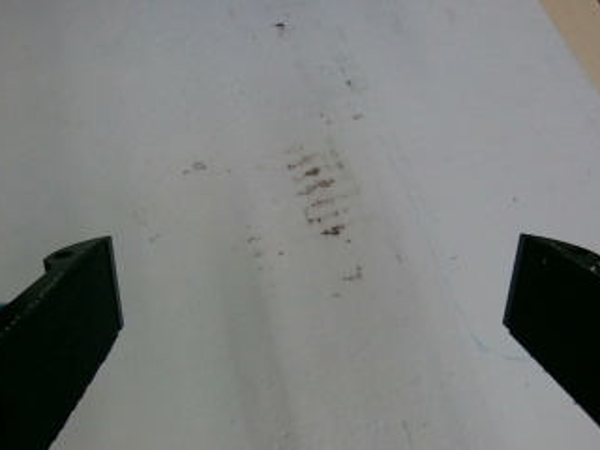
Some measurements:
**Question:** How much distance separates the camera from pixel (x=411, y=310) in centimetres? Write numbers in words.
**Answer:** Twenty-seven centimetres.

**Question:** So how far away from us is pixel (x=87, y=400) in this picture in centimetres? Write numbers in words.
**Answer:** Twenty-two centimetres.

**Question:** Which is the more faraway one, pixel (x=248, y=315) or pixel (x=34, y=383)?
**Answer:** Pixel (x=248, y=315).

